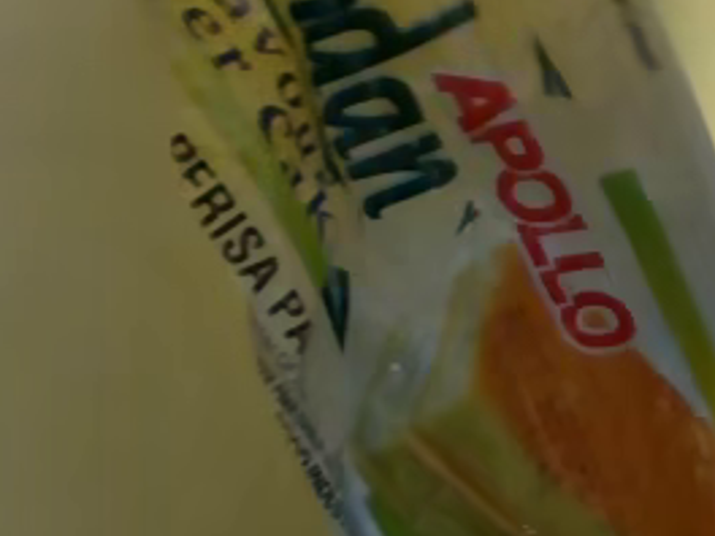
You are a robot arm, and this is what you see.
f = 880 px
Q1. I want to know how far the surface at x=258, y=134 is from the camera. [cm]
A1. 9.0cm.

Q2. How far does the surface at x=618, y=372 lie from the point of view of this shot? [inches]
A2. 3.4in.

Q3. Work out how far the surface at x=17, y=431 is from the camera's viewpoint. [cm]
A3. 8.8cm.

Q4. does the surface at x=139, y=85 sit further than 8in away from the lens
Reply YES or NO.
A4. NO.

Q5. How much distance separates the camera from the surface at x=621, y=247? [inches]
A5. 3.4in.

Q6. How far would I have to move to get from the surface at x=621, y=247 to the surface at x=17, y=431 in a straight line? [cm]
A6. 6.0cm.

